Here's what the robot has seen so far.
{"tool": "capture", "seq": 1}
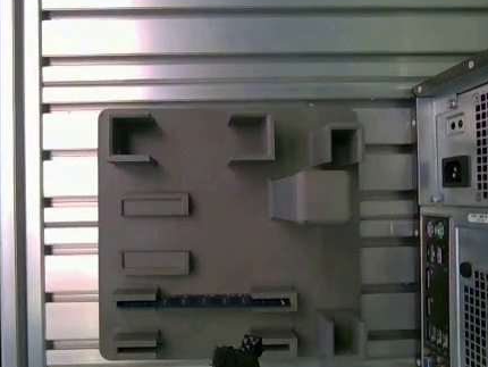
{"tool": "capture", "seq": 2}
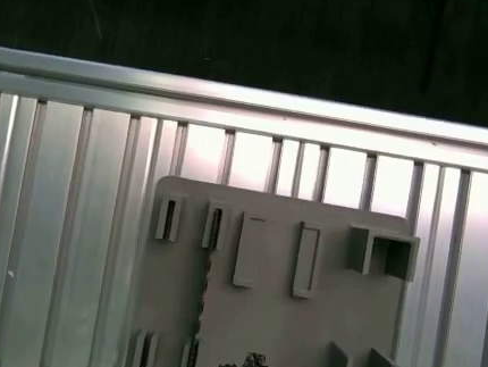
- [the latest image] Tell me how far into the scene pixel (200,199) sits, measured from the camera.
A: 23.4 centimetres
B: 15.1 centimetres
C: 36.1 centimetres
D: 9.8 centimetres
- C
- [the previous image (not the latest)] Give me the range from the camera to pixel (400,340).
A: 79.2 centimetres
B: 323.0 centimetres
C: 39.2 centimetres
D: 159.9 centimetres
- C
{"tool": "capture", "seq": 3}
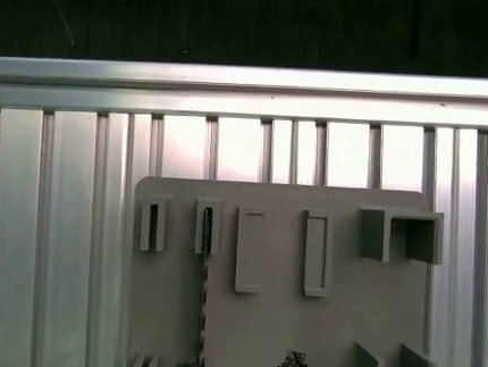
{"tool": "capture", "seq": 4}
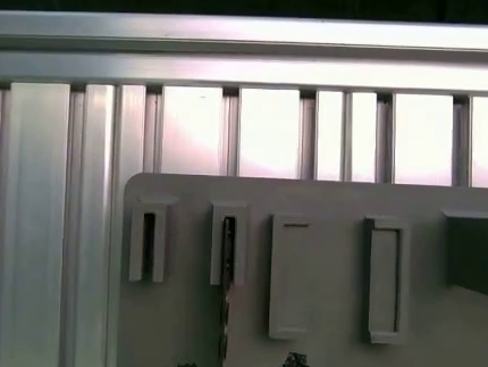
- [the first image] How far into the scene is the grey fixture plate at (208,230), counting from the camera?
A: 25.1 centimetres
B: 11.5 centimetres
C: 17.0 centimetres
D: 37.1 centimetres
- D
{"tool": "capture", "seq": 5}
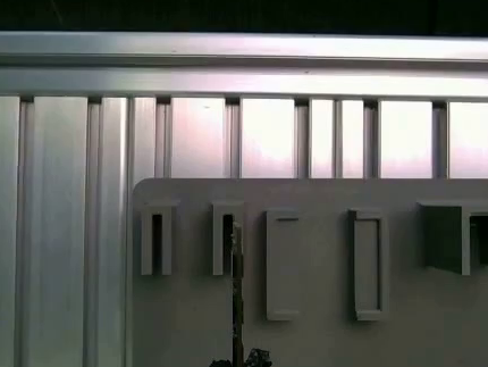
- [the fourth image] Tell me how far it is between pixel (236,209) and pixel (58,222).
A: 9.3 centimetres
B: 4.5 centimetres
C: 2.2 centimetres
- A
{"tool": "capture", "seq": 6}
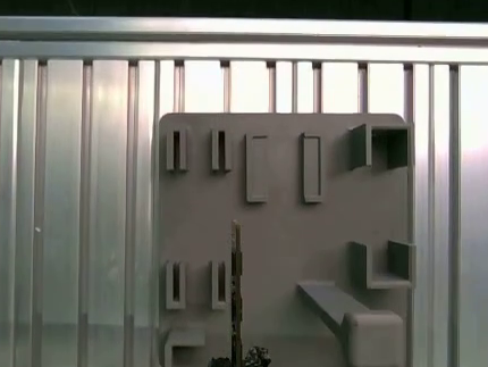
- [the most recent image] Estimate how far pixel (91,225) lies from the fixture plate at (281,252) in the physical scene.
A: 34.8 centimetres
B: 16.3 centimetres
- B
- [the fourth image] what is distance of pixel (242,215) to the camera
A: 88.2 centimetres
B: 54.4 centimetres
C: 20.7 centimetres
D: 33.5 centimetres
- C
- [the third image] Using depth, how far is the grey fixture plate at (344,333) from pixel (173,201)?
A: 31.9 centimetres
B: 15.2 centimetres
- B
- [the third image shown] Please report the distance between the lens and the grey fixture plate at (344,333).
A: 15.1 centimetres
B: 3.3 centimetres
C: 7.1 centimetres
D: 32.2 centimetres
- D
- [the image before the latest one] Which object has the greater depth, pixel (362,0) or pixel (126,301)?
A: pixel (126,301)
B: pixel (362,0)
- B
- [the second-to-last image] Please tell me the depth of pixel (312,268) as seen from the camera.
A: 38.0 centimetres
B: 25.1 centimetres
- B
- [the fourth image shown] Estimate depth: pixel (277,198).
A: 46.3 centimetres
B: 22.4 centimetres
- B
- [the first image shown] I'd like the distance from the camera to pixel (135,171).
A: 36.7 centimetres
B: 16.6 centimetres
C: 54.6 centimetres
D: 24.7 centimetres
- A
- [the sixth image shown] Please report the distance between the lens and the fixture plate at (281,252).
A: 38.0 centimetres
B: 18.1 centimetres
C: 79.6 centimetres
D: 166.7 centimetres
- A
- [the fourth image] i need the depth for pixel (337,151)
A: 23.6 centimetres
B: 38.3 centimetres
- A
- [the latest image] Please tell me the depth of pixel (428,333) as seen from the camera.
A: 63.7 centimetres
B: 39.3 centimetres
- B
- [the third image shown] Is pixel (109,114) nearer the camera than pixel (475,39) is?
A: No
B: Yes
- B
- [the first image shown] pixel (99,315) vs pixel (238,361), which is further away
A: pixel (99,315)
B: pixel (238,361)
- A
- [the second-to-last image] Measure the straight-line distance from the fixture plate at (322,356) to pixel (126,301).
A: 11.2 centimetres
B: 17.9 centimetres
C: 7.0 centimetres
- A
